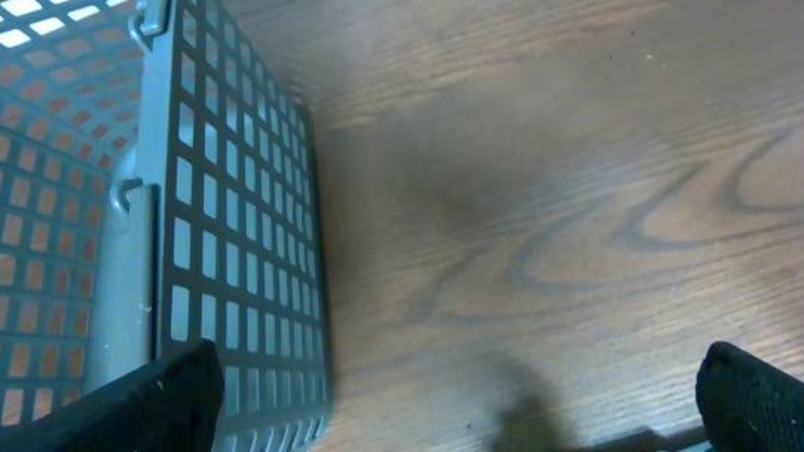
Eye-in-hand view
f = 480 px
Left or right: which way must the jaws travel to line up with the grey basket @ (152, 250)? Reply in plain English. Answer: Left, I think.
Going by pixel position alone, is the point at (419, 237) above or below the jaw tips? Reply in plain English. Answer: The point at (419, 237) appears above the jaw tips in the photo.
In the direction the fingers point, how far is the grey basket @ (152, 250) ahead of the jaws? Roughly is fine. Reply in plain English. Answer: About 0.10 meters along the axis.
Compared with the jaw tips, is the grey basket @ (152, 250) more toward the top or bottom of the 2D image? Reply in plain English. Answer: The grey basket @ (152, 250) is closer to the top edge than the jaw tips.
